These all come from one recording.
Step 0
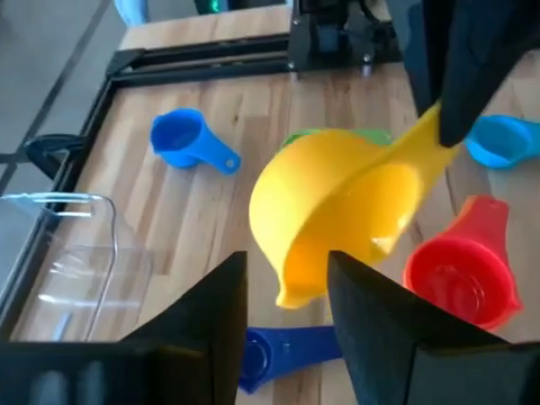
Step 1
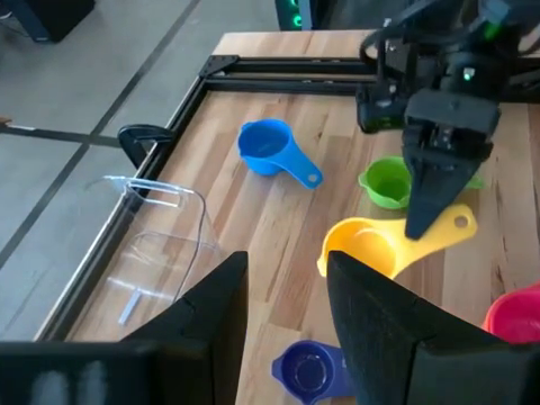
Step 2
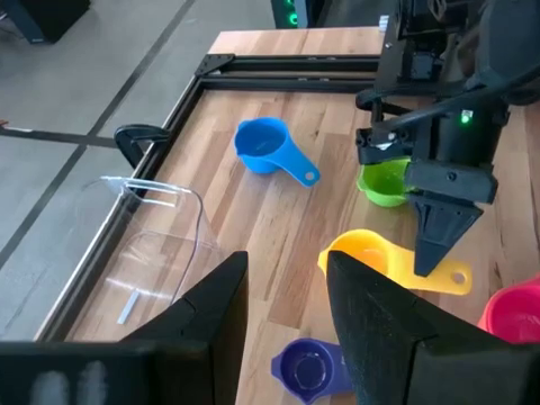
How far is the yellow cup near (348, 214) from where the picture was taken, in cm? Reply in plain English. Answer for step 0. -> I'd say 16cm.
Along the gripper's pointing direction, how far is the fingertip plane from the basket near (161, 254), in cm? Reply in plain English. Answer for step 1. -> 34cm.
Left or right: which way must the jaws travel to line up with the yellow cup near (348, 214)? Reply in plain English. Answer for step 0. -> The answer is right.
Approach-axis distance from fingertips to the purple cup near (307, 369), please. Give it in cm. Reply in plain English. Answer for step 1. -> Close to 18cm.
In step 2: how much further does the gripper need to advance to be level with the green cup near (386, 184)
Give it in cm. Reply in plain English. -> 33cm or so.
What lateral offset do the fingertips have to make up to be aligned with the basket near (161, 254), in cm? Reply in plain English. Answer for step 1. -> 14cm to the left to line up with the basket near (161, 254).
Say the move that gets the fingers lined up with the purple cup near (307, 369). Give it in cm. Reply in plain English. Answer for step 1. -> 4cm to the right and 22cm down, then it's aligned.
